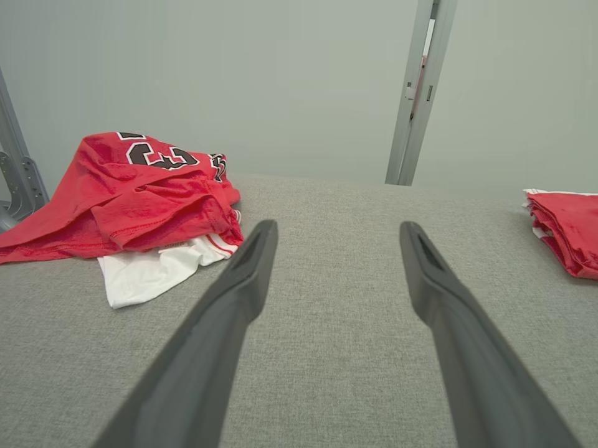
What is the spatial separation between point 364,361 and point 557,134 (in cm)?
83.1

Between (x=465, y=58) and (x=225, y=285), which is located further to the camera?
(x=465, y=58)

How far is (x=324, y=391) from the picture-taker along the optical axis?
0.670 ft

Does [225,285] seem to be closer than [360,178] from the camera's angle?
Yes

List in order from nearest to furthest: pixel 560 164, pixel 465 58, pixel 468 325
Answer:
pixel 468 325 < pixel 465 58 < pixel 560 164

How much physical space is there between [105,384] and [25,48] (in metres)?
0.90

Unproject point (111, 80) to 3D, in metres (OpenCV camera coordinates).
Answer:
(-0.447, -0.345, 0.744)

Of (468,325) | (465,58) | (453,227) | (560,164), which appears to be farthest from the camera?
(560,164)

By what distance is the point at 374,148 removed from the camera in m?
0.76

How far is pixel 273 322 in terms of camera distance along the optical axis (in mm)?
247

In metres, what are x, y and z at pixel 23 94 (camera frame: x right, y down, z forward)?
(-0.692, -0.326, 0.785)

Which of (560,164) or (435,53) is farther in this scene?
(560,164)

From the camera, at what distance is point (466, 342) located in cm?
6.3

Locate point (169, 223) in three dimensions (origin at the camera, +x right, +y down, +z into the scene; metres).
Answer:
(-0.120, -0.001, 0.296)

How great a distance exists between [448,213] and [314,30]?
502 millimetres

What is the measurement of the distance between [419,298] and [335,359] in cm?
15.9

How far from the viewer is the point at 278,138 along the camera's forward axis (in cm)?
77.6

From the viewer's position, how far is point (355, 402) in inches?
7.83

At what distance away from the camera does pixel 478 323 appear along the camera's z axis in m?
0.07

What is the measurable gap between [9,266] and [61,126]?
677mm

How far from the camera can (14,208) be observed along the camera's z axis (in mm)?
898

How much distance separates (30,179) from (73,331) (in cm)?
89.9

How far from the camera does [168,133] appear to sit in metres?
0.80
